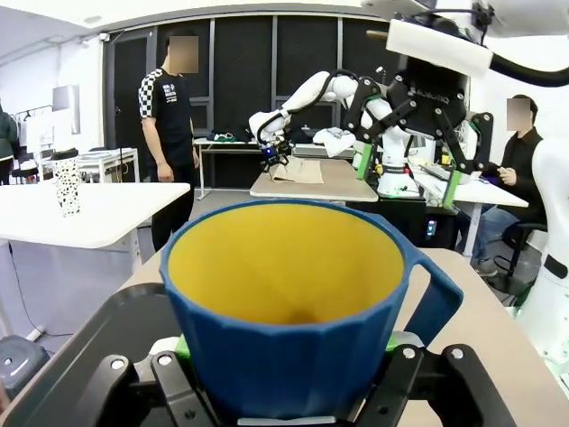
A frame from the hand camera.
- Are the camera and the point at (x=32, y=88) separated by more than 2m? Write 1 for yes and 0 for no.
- 1
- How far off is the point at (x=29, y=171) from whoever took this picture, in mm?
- 2936mm
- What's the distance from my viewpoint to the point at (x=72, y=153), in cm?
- 75.3cm
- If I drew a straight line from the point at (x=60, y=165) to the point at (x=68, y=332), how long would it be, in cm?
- 125.0cm
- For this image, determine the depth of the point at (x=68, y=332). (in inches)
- 57.6in
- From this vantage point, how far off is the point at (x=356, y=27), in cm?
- 392.9cm
